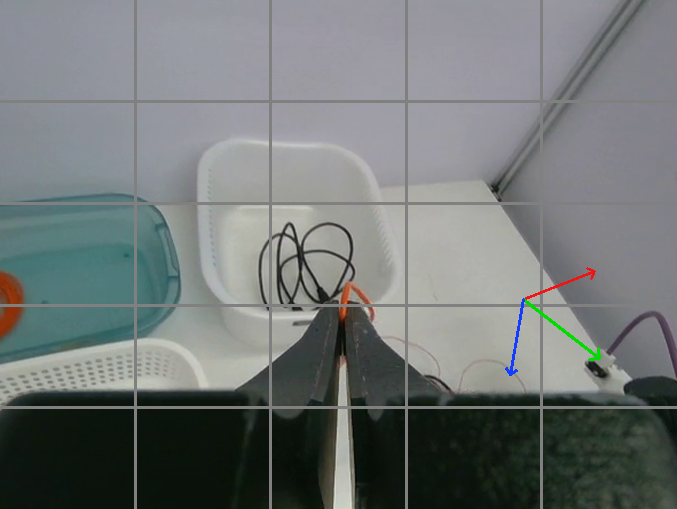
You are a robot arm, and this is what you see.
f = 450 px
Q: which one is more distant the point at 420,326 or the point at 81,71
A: the point at 420,326
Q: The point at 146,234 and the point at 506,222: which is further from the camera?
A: the point at 506,222
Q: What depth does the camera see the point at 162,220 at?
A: 70.1 centimeters
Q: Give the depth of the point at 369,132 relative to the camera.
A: 84.6 centimeters
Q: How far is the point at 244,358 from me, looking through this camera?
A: 68.5 centimeters
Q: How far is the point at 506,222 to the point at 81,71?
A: 86.6 centimeters
